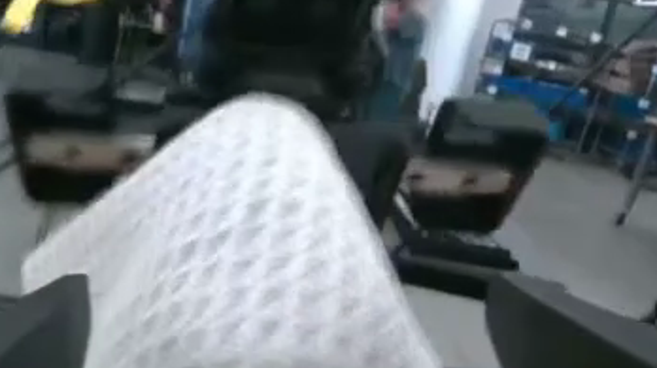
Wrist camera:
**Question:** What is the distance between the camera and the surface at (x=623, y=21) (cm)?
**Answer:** Somewhere near 546.2 centimeters.

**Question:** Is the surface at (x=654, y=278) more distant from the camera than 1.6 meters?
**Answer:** yes

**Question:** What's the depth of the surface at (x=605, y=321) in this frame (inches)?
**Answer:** Somewhere near 3.5 inches.

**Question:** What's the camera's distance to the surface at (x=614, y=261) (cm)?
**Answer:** Maybe 414.7 centimeters.

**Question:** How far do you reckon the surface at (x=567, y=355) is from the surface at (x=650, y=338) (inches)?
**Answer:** Straight line: 0.4 inches.

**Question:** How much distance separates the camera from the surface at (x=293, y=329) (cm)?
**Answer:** About 11.1 centimeters.

